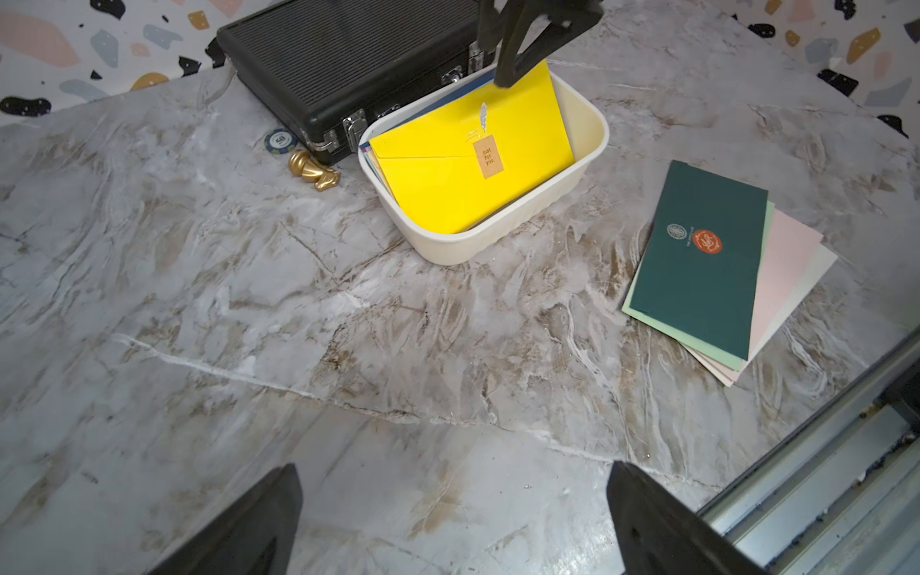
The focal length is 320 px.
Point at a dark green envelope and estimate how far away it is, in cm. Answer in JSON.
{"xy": [697, 259], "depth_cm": 34.2}
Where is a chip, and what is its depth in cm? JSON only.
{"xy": [281, 140], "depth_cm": 39.5}
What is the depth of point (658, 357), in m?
0.305
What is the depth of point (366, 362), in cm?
29.4
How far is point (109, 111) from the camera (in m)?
0.410
